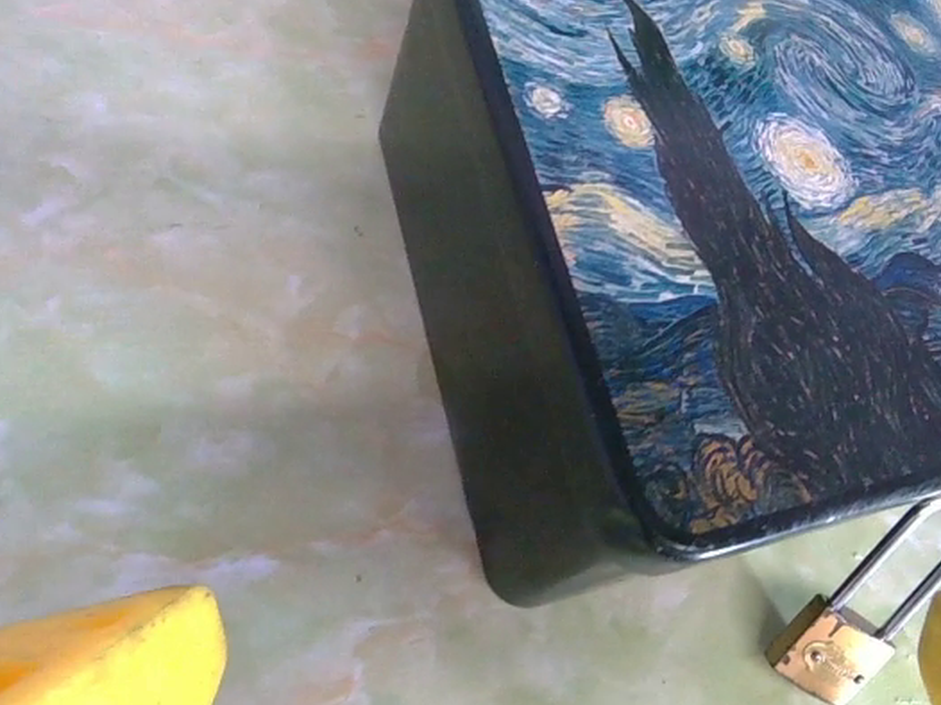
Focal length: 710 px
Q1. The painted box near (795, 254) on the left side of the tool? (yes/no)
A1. no

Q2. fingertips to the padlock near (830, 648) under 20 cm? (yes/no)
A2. yes

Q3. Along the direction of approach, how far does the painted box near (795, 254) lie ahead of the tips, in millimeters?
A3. Around 94 mm to go.

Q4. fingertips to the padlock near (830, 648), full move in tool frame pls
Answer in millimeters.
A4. Go 76 mm right, 101 mm down and 71 mm forward.

